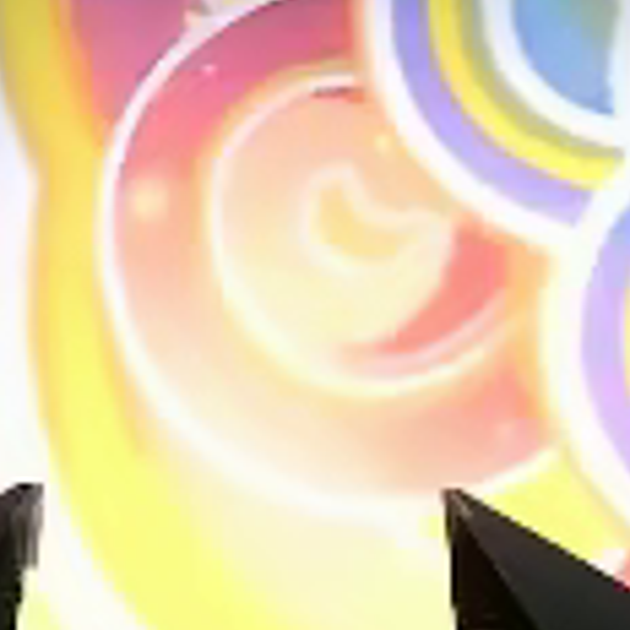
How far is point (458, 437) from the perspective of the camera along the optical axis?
16.68 inches

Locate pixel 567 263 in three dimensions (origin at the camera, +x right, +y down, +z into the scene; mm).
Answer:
(87, -17, 437)

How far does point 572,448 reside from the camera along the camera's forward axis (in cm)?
42.0

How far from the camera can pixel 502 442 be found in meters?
0.422

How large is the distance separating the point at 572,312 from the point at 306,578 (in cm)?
12.8

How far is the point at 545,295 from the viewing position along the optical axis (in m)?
0.435

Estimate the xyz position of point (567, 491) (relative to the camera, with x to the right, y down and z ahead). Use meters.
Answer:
(0.084, 0.059, 0.416)

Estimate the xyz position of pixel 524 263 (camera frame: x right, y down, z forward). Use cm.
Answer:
(7.2, -1.8, 43.8)

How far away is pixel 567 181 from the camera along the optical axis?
1.461 ft

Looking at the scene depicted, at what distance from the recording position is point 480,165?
449 millimetres

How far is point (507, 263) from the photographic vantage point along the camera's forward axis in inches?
17.27

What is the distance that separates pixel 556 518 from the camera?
1.359ft

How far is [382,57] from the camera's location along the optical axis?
46.2 cm
